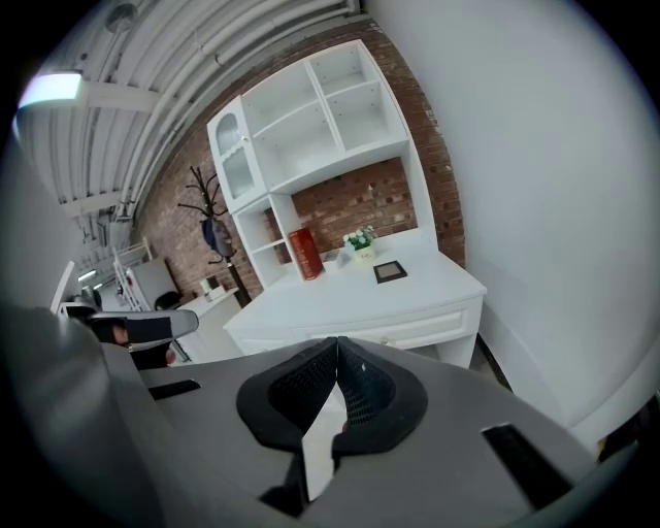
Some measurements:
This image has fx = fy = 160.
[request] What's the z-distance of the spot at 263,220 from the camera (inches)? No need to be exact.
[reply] 43 in
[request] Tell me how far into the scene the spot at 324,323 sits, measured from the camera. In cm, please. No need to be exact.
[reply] 46 cm
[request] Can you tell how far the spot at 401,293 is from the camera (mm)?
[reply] 459 mm
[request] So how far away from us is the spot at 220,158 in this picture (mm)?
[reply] 666 mm
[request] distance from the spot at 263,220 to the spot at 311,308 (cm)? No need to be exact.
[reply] 88 cm
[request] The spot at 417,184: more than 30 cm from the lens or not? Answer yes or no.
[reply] yes
